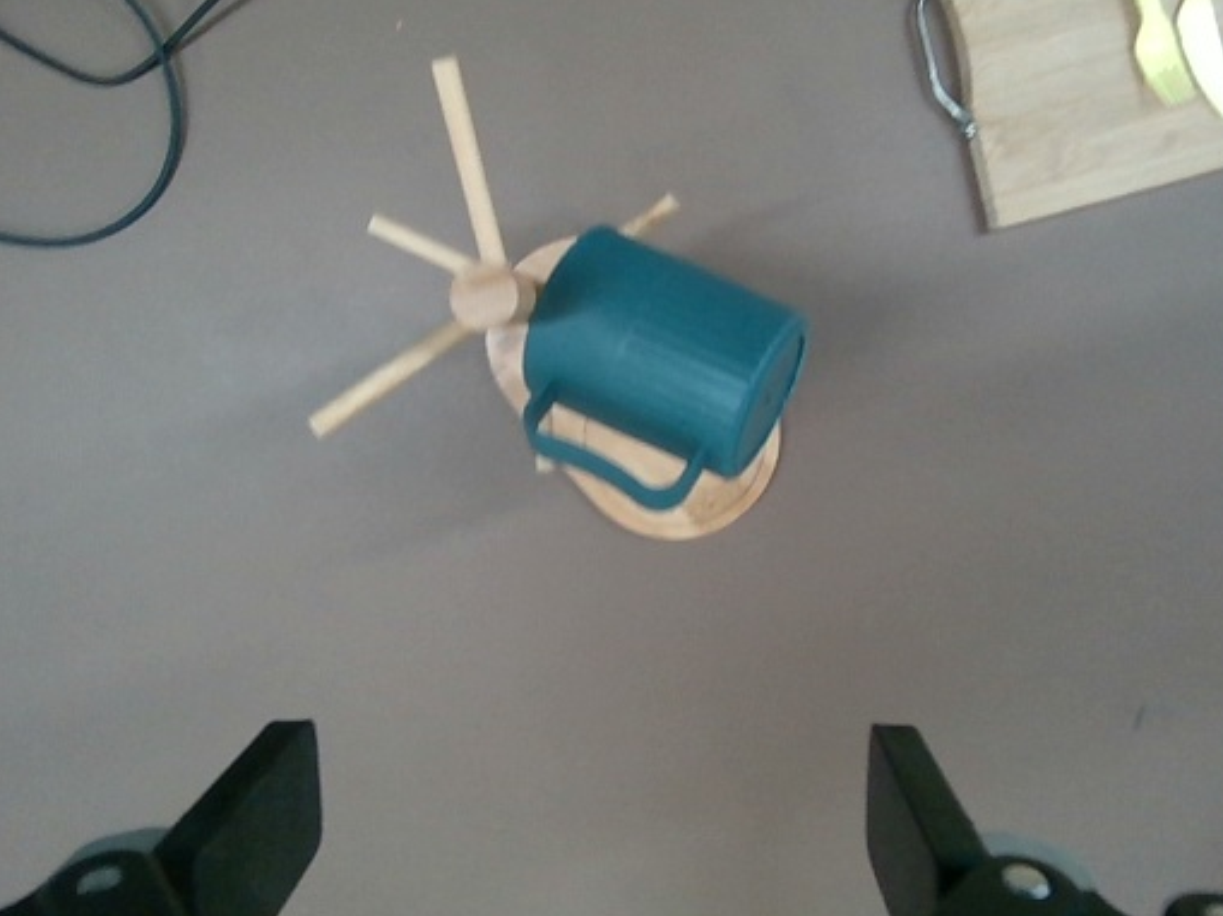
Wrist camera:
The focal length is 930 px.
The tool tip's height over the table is 46.2 centimeters.
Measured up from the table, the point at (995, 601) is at 0.0 centimeters.
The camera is 61.8 centimeters above the table.
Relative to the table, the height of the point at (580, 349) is 24.3 centimeters.
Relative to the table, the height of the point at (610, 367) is 24.7 centimeters.
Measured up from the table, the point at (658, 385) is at 25.3 centimeters.
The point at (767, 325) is 24.6 centimeters above the table.
